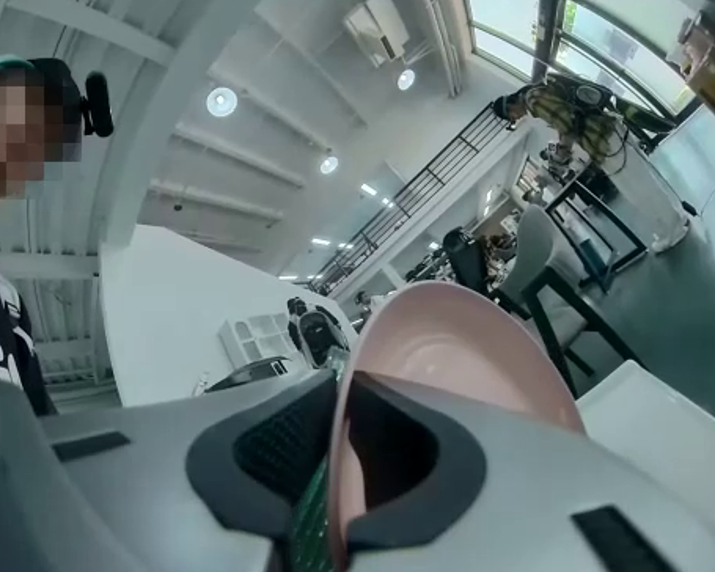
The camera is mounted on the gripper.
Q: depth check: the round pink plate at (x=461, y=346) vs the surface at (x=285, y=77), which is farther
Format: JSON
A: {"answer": "surface at (x=285, y=77)"}
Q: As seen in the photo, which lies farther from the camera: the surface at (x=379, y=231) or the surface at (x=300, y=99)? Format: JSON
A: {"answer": "surface at (x=379, y=231)"}
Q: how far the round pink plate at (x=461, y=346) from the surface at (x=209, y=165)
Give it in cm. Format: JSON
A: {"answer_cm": 586}
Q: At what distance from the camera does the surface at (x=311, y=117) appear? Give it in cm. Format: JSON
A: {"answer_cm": 463}
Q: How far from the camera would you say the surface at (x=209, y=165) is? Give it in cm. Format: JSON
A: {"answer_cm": 423}
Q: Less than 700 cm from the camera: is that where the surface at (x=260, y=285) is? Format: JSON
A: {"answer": true}
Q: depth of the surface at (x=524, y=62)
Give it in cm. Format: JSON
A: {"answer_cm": 280}
